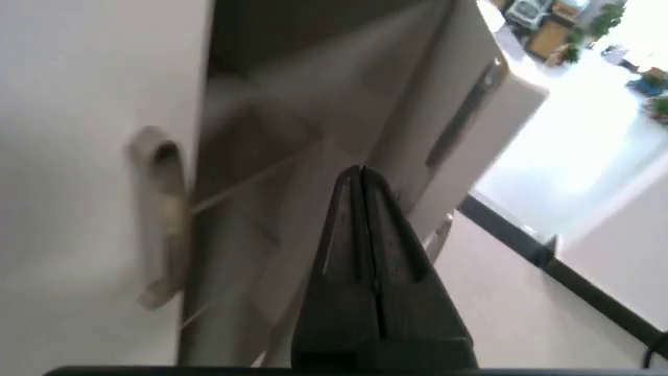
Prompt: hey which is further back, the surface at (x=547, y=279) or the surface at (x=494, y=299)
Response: the surface at (x=547, y=279)

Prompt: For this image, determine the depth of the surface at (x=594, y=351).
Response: around 47.1 inches

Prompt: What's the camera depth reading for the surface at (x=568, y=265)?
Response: around 50.8 inches

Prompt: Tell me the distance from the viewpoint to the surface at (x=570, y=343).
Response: around 46.5 inches

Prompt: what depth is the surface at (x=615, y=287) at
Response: around 48.3 inches

